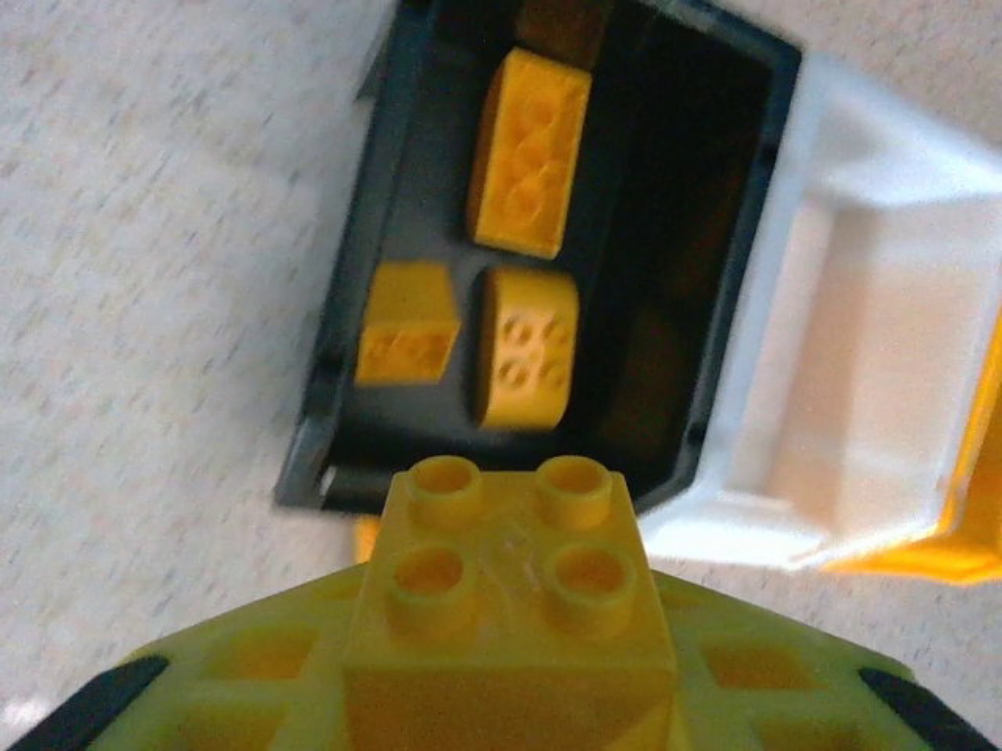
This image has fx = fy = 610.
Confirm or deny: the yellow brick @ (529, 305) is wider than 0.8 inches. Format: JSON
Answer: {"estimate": true}
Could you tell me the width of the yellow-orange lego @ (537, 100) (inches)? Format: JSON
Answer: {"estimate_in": 1.4}
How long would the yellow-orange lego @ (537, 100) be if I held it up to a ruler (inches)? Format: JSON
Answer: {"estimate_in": 2.6}
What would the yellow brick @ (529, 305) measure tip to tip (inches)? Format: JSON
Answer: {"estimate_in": 2.4}
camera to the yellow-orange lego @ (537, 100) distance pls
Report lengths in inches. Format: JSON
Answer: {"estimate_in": 8.3}
